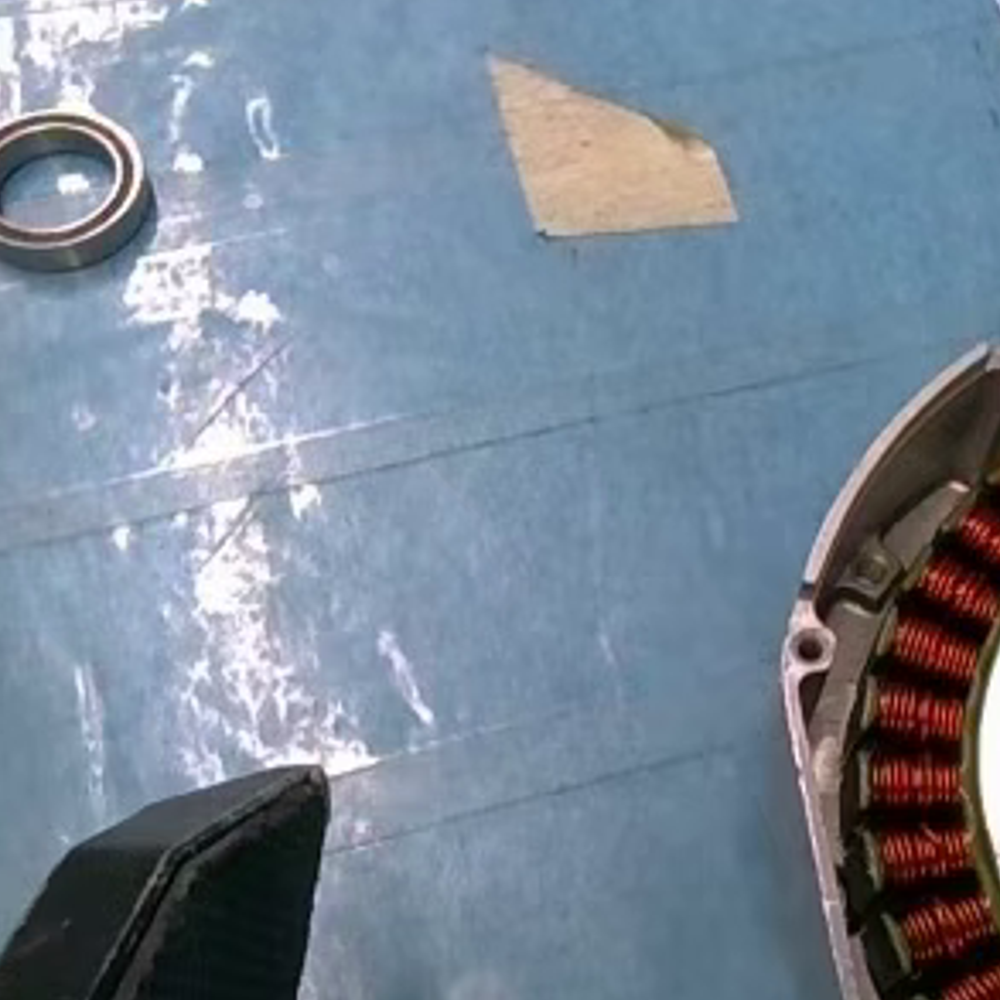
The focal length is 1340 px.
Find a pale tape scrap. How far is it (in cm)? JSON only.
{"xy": [609, 148], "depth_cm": 16.7}
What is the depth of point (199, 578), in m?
0.14
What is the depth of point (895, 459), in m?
0.12
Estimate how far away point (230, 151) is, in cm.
16.4
